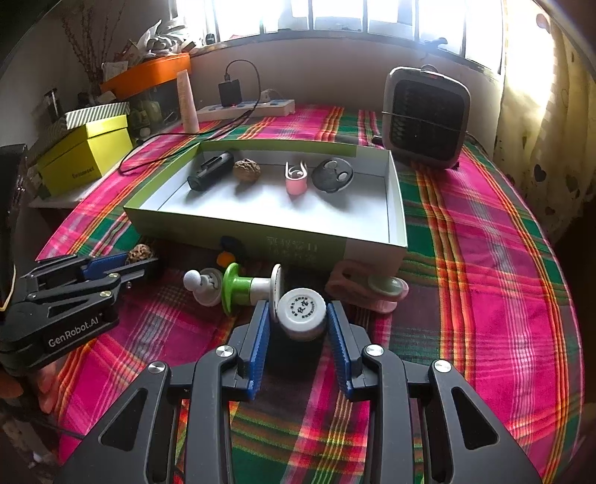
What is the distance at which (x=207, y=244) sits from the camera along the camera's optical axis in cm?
17.3

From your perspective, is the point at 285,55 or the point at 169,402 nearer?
the point at 169,402

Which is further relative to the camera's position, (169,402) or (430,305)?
(430,305)

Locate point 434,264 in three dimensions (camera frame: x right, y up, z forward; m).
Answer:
(0.111, -0.011, 0.159)

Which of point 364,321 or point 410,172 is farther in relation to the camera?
point 410,172

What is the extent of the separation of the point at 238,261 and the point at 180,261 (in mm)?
55

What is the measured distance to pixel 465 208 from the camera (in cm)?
20.6

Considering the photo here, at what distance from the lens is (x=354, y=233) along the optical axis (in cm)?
18.2

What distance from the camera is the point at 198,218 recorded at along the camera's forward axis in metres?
0.152

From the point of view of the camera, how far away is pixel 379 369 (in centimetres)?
6.9

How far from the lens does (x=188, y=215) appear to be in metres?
0.152

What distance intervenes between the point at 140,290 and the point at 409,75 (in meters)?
0.367

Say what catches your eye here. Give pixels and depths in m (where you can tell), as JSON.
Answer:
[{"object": "pale disc", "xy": [390, 286], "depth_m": 0.125}, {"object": "small white round jar", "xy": [302, 310], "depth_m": 0.118}, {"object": "yellow box", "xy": [86, 155]}, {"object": "small heater", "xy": [426, 114], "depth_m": 0.216}]

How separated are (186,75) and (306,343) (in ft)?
1.598

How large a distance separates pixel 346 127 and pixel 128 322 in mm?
426

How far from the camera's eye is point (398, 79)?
0.679 feet

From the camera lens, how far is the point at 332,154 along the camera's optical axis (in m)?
0.237

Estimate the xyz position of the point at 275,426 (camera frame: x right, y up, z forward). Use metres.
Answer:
(-0.011, -0.093, 0.094)
